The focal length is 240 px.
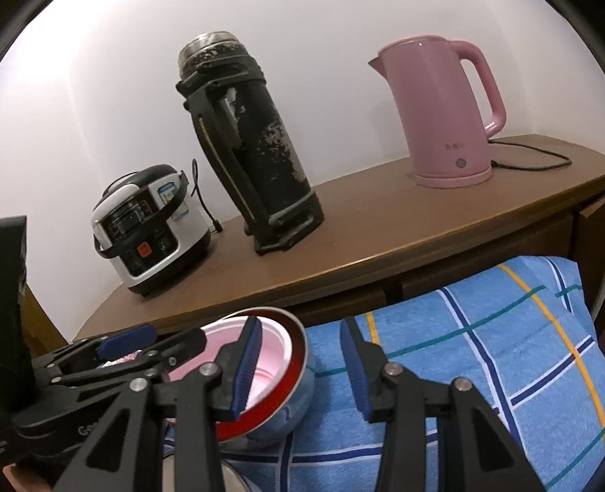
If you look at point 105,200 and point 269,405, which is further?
point 105,200

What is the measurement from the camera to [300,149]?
0.56m

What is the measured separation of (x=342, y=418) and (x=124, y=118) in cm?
86.2

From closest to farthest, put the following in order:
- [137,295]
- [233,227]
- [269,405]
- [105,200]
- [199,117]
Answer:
[269,405] → [199,117] → [105,200] → [137,295] → [233,227]

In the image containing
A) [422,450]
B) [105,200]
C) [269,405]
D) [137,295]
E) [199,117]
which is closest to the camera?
[422,450]

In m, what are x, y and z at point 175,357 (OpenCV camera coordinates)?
(-0.072, 0.063, 0.113)

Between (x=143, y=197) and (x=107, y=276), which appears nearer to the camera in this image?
(x=143, y=197)

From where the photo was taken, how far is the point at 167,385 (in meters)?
0.07

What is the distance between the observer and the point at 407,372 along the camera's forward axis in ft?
0.23

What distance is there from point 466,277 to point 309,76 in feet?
1.76

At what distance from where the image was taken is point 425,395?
6.2 centimetres

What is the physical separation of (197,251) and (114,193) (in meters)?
0.18

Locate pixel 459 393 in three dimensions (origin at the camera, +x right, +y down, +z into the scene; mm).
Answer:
(54, 48, 57)

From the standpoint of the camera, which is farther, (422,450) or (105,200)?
(105,200)

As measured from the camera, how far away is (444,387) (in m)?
0.06

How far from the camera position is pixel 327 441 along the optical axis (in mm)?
125

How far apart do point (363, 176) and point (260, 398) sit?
493 millimetres

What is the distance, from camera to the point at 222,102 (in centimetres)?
24.6

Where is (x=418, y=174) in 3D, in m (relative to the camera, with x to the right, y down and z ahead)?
(0.186, -0.117, 0.342)

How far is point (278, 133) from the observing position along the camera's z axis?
0.950 ft

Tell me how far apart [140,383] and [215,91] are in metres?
0.29

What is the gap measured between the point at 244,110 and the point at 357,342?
0.28 m

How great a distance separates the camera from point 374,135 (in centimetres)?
53.2
